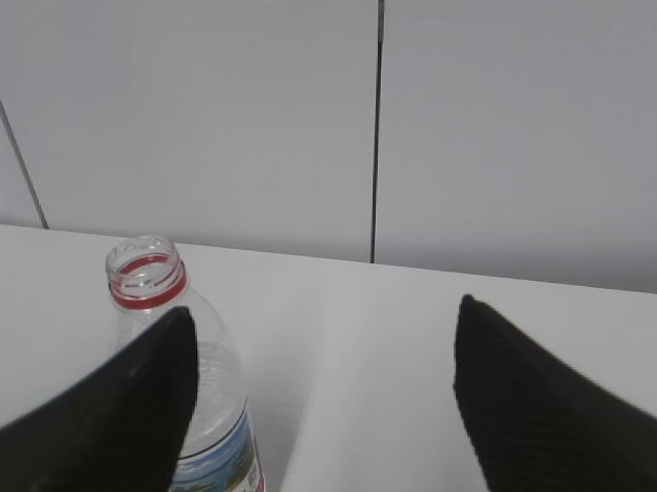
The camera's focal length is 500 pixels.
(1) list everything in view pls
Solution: A clear plastic bottle, two dark gripper fingers, a white surface and light grey panels behind it.
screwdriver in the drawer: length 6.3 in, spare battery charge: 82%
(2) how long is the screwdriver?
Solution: 6.3 in
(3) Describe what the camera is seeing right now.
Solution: A clear plastic bottle with a red band below its clear cap stands on a plain white surface at the left. Two dark gripper fingers reach in from the bottom left and bottom right, and the left one partly blocks the view of the bottle. Behind the surface are pale grey panels with a dark vertical seam between them.
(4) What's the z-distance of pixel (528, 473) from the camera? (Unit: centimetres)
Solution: About 8.5cm.
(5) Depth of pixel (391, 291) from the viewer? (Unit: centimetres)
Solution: About 52.1cm.
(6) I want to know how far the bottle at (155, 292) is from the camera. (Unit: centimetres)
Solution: About 20.9cm.
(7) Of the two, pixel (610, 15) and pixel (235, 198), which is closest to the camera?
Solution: Pixel (610, 15).
